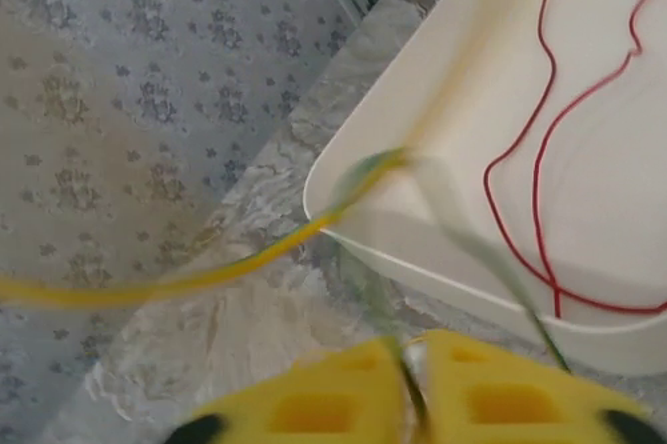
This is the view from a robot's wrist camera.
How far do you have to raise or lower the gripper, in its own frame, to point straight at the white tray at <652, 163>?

Down by 65 mm

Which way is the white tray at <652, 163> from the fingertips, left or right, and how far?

Right by 150 mm

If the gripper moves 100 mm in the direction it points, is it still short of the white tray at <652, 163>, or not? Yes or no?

Yes

